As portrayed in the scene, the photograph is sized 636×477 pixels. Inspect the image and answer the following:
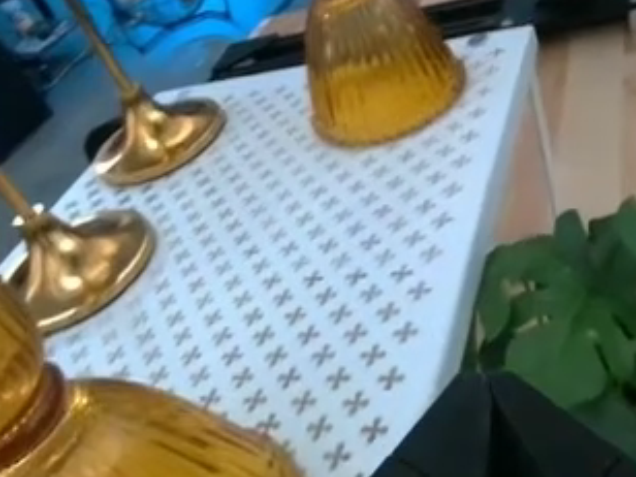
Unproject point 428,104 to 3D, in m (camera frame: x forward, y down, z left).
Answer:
(0.280, -0.056, -0.047)

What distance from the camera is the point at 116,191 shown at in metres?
0.348

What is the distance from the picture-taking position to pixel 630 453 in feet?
0.558

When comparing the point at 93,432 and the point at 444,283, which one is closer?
the point at 93,432

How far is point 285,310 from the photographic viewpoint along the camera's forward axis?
0.743 feet

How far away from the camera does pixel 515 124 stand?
27.3 centimetres

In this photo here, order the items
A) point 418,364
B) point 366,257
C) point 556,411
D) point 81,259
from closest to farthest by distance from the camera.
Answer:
1. point 556,411
2. point 418,364
3. point 366,257
4. point 81,259

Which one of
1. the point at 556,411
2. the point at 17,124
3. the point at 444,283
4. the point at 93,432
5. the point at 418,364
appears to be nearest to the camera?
the point at 556,411

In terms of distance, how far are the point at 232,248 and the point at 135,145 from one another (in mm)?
109

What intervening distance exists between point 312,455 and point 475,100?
0.173 metres

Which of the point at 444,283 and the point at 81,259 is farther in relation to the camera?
the point at 81,259

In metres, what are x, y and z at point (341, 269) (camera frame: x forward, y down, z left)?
(0.231, 0.011, -0.009)

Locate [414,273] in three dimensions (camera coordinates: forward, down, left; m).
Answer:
(0.214, 0.011, -0.031)

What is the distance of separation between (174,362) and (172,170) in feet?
0.445

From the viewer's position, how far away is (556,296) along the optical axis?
197mm

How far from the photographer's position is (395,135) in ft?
0.925

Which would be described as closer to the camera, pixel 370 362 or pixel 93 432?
pixel 93 432

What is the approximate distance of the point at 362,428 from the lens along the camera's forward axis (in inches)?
6.89

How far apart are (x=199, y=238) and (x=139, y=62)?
4.029 metres

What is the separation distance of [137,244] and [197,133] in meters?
0.081

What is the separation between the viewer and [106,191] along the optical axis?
1.152 feet

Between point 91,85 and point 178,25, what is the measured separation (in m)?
0.621

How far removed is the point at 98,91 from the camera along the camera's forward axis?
4114 mm
